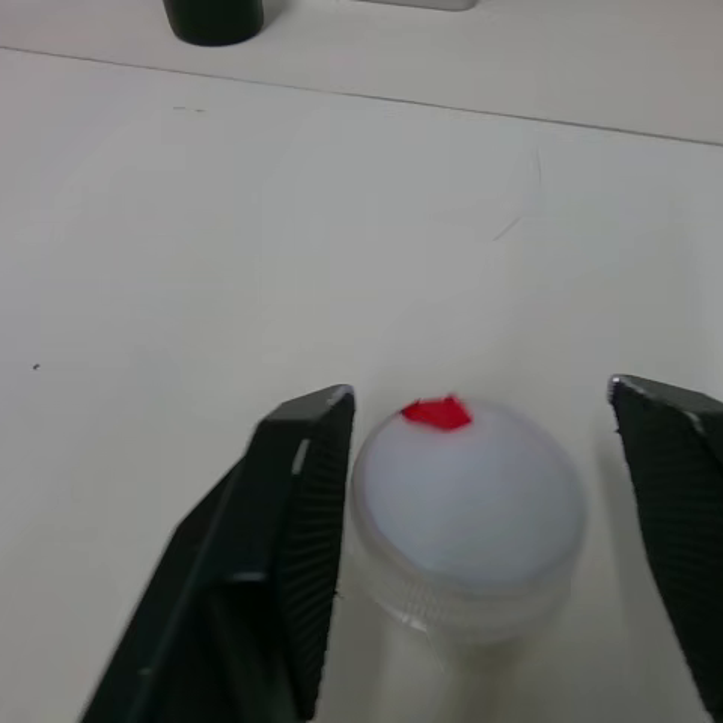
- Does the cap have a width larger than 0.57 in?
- yes
